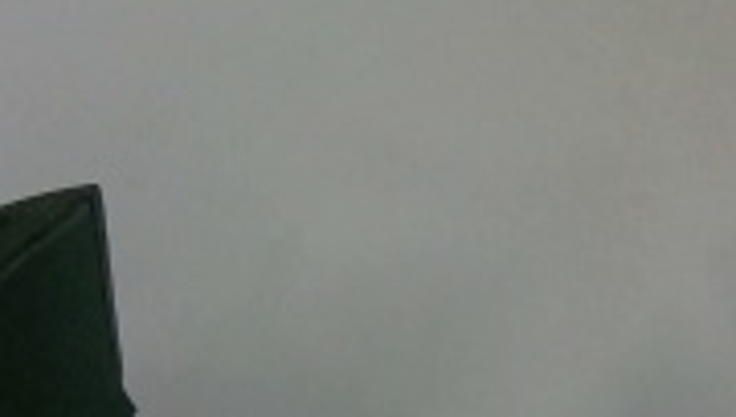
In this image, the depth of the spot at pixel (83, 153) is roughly 214 millimetres.
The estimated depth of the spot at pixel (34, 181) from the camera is 209 millimetres.
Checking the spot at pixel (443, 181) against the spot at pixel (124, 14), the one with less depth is the spot at pixel (443, 181).
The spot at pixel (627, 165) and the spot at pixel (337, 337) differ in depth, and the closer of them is the spot at pixel (337, 337).
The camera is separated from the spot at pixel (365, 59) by 238 millimetres.
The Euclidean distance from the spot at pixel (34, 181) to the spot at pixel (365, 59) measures 86 millimetres.
